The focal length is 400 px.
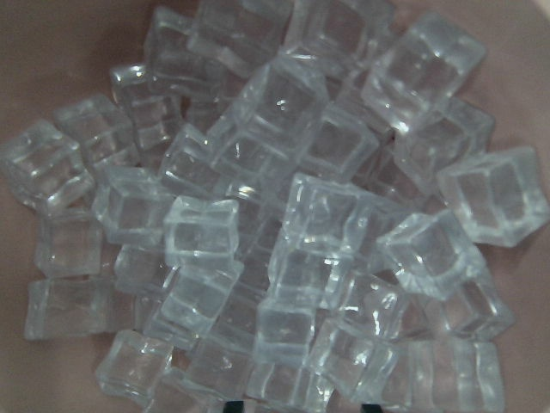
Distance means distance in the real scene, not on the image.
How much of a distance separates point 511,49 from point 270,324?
0.12 meters

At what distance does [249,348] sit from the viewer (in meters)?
0.16

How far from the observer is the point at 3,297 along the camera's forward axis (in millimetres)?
153

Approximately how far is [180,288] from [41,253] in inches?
2.24

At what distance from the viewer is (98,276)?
16.2cm

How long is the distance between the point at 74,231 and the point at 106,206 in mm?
19

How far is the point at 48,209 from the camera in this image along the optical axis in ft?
0.50

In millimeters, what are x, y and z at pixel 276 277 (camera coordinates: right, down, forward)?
(0, 26, 149)

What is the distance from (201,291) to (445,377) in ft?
0.32

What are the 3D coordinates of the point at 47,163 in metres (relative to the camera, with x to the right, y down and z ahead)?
(-0.084, -0.017, 0.148)

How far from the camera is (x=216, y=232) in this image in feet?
0.49

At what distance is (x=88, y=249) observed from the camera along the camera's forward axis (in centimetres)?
15.9

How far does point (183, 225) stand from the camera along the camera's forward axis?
0.15 meters

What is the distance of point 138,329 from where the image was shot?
0.544 feet

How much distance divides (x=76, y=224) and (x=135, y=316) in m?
0.04

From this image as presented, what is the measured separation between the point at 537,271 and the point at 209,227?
4.58 inches

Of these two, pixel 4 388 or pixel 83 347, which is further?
pixel 83 347

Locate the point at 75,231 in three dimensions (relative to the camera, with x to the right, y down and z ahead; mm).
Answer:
(-79, 9, 158)

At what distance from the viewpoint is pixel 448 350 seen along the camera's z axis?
5.77 inches
